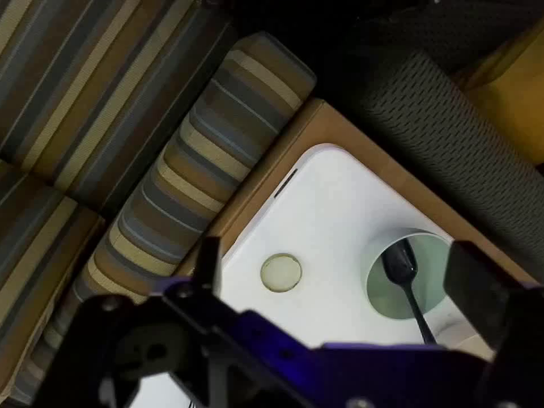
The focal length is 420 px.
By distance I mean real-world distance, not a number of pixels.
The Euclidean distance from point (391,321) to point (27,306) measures 0.61 meters.
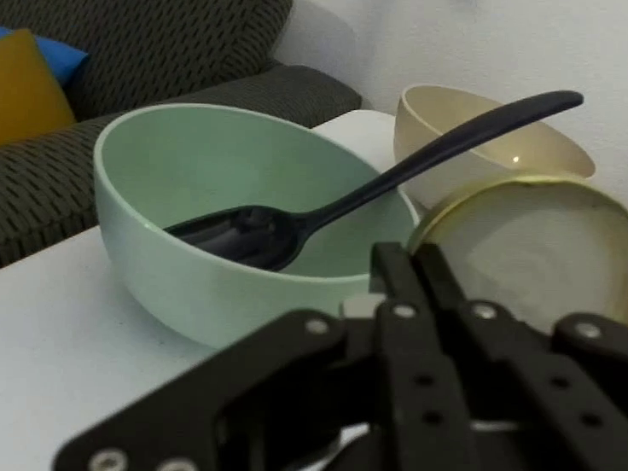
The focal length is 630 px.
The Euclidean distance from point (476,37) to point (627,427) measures 0.77 meters.
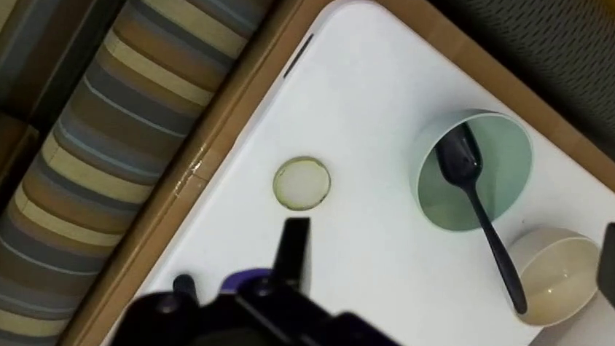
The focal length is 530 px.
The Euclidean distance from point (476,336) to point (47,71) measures 0.73 meters.
